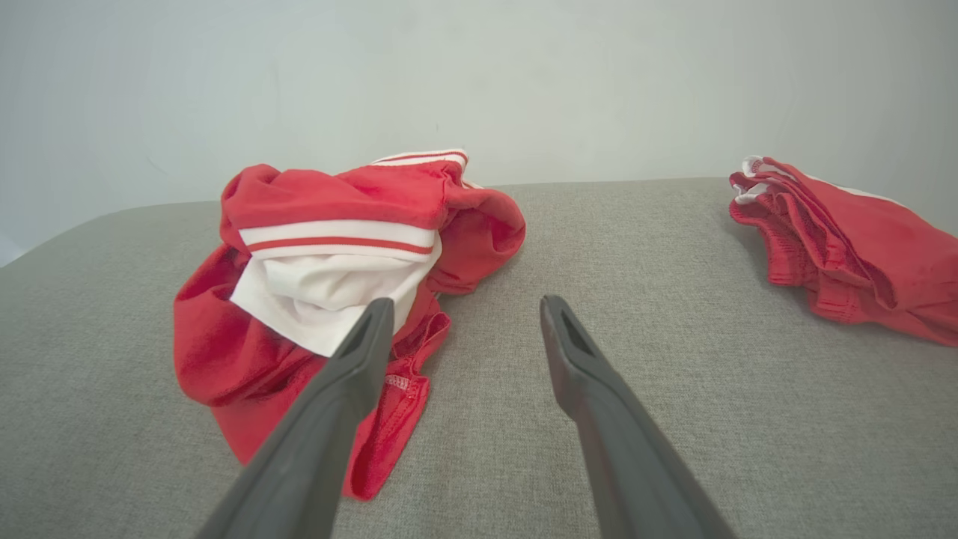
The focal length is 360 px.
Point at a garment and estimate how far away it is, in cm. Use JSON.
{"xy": [387, 229], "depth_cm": 17.3}
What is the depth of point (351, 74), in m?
0.529
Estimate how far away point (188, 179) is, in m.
0.661
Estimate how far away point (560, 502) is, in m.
0.160
